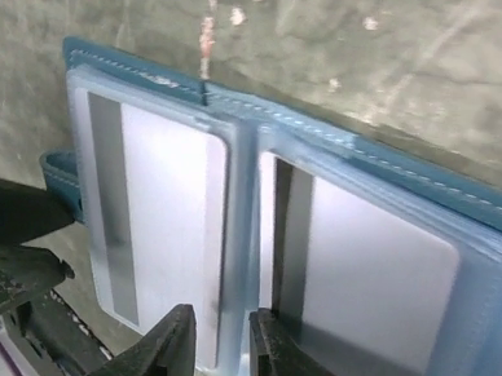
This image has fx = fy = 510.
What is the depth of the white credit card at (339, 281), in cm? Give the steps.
True span ≈ 4.9 cm
Opposite edges: (260, 241), (438, 331)
Span in the image = √((438 - 260)² + (331 - 241)²) = 199 px
Depth = focal length × true span / span in the image = 510 × 4.9 / 199 = 12.6 cm
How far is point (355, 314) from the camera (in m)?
0.120
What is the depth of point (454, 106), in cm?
9.2
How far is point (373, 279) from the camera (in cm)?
11.2
